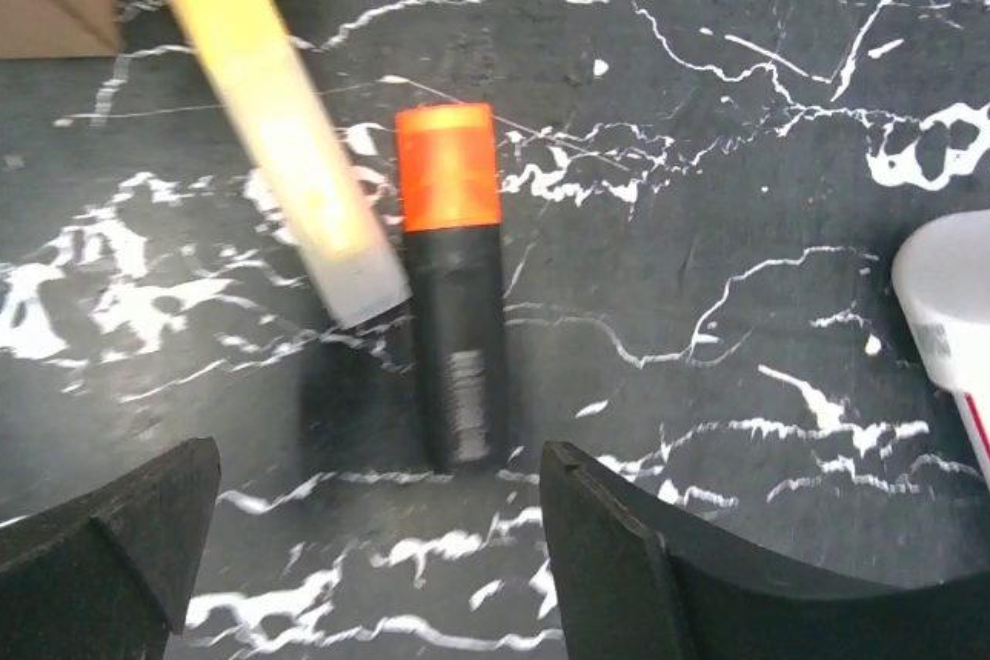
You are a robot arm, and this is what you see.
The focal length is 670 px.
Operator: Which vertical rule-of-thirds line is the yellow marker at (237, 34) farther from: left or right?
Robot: right
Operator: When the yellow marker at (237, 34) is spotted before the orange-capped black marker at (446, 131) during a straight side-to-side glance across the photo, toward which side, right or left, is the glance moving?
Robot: right
